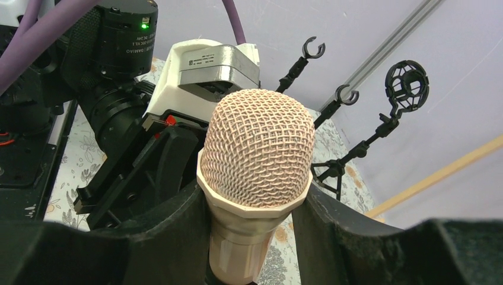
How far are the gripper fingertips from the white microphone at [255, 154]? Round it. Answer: It measures 0.06 meters.
